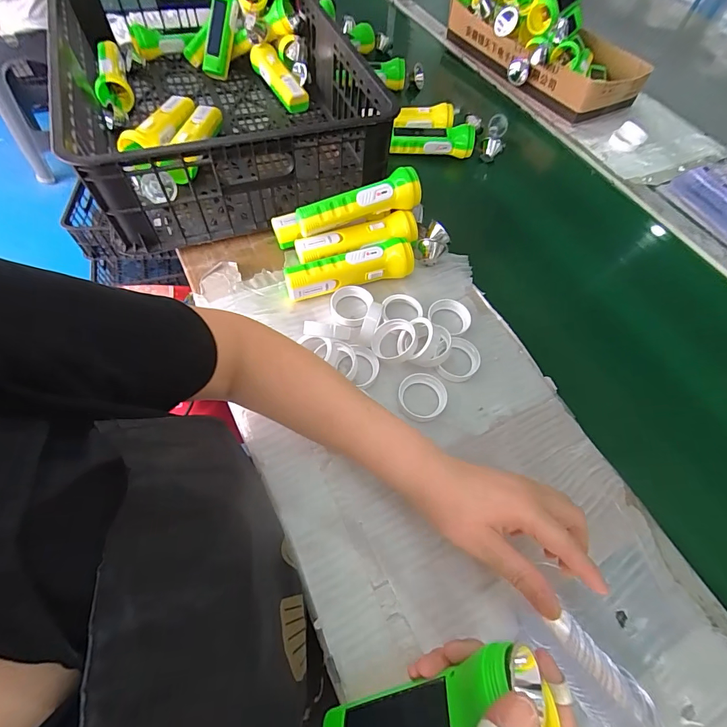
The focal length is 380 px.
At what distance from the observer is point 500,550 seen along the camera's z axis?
0.268 metres

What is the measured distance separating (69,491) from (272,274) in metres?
0.382

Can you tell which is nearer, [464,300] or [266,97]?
[464,300]

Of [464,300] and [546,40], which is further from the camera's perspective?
[546,40]

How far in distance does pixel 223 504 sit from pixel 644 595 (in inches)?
14.56

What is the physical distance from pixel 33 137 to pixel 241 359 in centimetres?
143.0

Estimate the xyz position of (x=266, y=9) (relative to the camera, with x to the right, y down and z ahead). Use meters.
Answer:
(-0.146, -0.534, 0.571)

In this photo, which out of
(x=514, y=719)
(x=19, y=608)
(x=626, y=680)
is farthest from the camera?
(x=626, y=680)

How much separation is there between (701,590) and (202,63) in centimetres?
94.2

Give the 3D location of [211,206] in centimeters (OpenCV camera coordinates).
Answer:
(-21.3, -21.9, 52.9)

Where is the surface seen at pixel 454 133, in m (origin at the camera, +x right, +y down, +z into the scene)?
(0.142, -0.361, 0.594)

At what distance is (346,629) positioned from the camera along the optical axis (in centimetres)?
31.8

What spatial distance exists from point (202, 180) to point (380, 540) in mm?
538

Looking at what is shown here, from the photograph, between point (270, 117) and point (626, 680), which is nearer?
point (626, 680)

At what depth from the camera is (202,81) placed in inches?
25.15

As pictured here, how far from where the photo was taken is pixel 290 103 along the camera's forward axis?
24.22 inches

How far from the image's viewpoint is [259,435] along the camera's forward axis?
1.277 ft

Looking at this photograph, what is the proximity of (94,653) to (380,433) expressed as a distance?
0.205 metres

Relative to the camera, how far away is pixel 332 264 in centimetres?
45.3

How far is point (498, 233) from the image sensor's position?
28.59 inches

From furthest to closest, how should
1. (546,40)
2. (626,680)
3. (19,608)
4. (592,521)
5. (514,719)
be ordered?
(546,40), (592,521), (626,680), (514,719), (19,608)

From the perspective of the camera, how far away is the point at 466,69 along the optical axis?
2.431 ft

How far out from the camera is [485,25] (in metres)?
0.654
